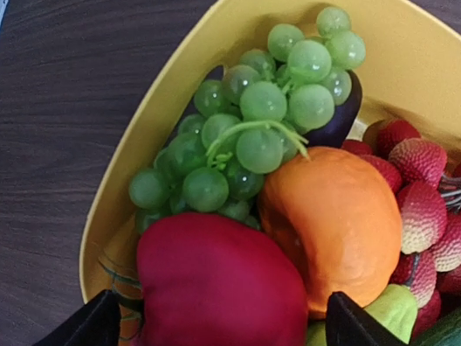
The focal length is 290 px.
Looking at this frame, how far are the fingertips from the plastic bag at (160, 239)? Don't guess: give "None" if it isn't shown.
None
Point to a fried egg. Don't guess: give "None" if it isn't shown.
None
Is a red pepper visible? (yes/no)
yes
